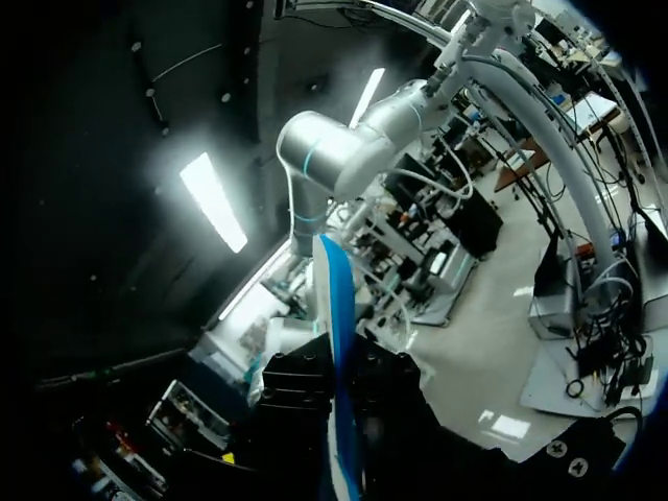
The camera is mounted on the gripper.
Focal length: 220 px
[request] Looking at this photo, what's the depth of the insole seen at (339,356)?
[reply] 0.3 ft
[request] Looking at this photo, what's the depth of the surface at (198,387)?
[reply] 4.4 ft
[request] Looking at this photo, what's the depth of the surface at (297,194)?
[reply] 1.5 ft
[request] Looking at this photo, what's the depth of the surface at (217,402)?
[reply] 4.4 ft
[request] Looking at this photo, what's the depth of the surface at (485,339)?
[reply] 3.7 ft
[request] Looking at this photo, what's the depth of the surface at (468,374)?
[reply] 3.4 ft
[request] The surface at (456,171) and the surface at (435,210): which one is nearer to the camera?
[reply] the surface at (435,210)
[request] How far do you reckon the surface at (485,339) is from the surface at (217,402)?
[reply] 6.8 ft
